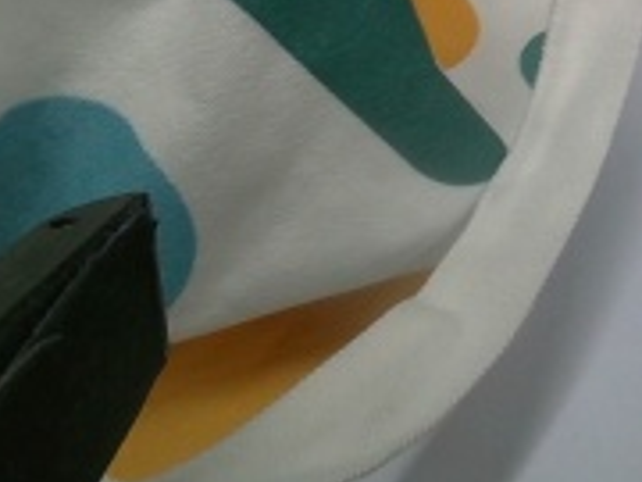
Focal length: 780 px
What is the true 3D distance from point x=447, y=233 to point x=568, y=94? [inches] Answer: Approx. 1.8 in
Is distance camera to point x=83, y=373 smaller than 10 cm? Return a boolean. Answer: True
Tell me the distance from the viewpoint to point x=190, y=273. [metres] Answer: Approx. 0.160 m
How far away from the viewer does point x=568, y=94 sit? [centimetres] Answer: Approx. 17.8 cm
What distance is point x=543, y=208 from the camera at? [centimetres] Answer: Approx. 17.1 cm
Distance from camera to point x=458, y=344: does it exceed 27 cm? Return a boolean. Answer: False
